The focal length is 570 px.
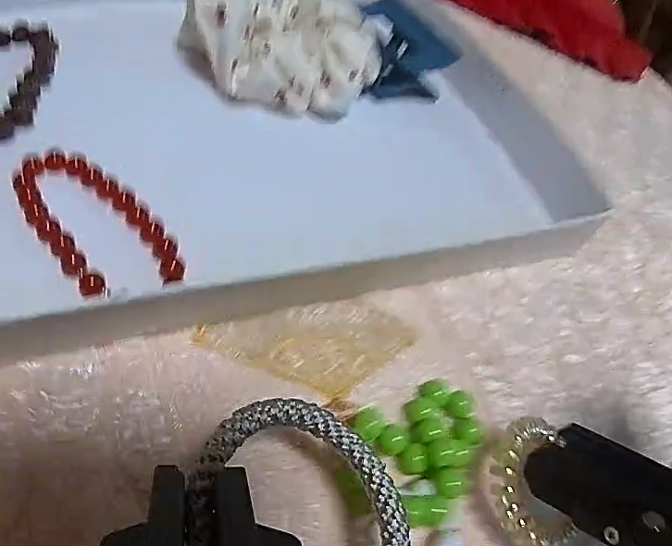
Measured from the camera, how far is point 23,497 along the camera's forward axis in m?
0.118

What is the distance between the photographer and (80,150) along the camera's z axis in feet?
0.623

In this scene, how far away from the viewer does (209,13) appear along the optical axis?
0.700 feet

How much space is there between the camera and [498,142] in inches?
11.80

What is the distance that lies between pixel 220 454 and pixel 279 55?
0.169 meters

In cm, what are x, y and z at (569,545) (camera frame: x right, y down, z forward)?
(8.8, 8.9, 17.3)

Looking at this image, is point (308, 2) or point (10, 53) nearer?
point (10, 53)

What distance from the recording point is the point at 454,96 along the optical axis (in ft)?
1.028

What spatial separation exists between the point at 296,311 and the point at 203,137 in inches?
3.24

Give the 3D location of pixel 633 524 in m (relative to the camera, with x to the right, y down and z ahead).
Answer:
(0.085, 0.062, 0.129)

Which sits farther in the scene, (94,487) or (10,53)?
(10,53)

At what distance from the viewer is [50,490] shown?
0.122 meters

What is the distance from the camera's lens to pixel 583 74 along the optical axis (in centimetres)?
45.2

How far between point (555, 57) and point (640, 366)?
0.998 ft

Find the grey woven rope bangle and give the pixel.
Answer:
[318, 487]

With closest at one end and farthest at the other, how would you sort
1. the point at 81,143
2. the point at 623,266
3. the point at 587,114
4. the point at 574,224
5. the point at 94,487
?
the point at 94,487
the point at 81,143
the point at 574,224
the point at 623,266
the point at 587,114

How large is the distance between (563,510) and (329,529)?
0.072 m

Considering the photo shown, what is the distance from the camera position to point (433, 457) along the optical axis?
0.165 m
